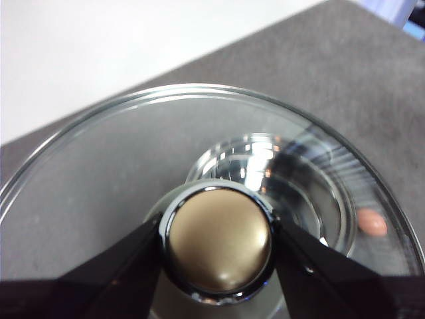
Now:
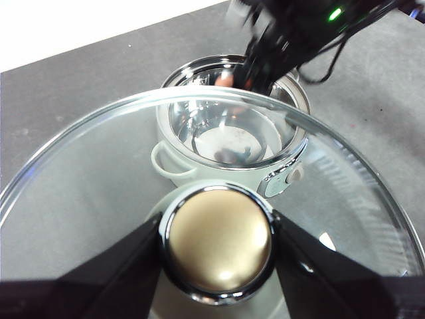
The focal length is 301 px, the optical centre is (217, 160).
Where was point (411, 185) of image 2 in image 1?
out of view
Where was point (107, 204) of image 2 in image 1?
hidden
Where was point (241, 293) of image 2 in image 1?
moved
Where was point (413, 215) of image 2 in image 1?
out of view
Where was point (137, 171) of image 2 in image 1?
hidden
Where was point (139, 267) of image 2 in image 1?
on the gripper
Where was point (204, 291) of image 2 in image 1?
moved
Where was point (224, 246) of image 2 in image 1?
moved
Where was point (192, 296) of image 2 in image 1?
moved
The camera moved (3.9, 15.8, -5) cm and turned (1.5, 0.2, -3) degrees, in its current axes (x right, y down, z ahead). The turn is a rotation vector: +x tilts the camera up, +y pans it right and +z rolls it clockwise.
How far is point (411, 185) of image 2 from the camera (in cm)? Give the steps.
Same point in image 1: out of view, so can't triangulate
Depth by eye ≈ 55.4 cm
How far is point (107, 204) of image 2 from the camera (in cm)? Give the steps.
Same point in image 1: hidden, so can't triangulate
Depth by eye ≈ 50.6 cm
